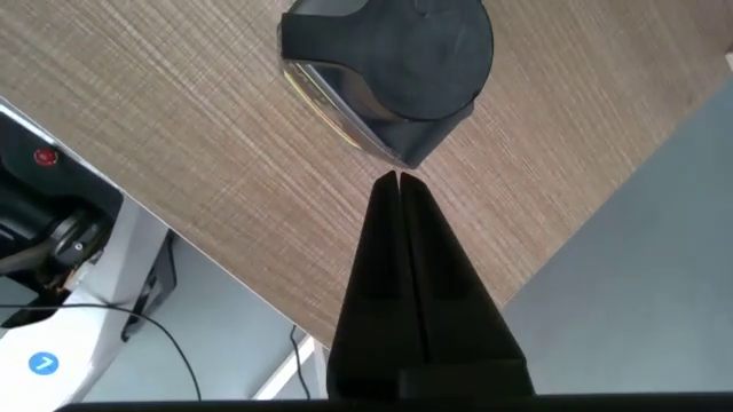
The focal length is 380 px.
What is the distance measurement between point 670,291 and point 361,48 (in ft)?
5.45

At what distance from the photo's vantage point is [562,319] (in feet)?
4.04

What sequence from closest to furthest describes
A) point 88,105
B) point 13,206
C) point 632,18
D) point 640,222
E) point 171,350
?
1. point 88,105
2. point 632,18
3. point 13,206
4. point 171,350
5. point 640,222

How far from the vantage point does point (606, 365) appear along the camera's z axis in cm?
132.5

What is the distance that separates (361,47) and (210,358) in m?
1.12

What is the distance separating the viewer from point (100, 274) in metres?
0.72

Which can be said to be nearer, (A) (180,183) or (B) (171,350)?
(A) (180,183)

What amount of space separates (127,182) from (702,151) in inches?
61.96

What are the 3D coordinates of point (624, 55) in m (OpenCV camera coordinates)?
(0.165, -0.095, 0.236)

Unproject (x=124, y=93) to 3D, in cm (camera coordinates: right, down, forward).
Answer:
(-11.9, -5.5, 18.2)

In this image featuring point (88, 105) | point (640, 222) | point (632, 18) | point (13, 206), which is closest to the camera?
point (88, 105)

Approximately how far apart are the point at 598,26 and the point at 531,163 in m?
0.09

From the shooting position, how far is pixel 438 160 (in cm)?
22.5

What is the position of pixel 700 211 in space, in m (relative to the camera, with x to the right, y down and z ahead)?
(1.126, 0.023, 1.248)

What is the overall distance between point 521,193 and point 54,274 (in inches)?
38.56

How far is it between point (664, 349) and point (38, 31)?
1.83 meters

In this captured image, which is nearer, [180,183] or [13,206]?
[180,183]

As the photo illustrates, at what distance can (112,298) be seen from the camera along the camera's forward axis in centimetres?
72.2

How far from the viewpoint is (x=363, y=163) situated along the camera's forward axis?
0.22 meters

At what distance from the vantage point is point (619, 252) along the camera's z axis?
3.984ft

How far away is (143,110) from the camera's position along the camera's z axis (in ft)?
0.61

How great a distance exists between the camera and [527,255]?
256 millimetres

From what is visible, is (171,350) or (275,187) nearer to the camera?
(275,187)
